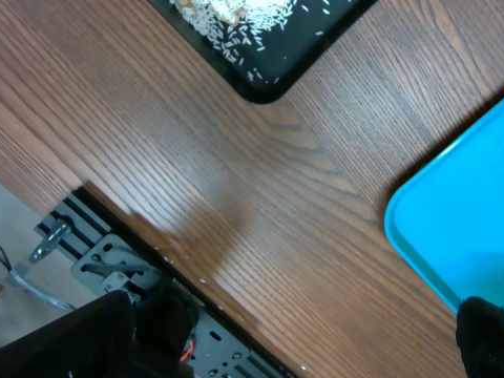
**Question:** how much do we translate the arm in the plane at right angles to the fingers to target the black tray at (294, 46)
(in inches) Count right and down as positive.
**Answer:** (-0.1, -2.1)

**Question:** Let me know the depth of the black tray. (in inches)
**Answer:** 11.9

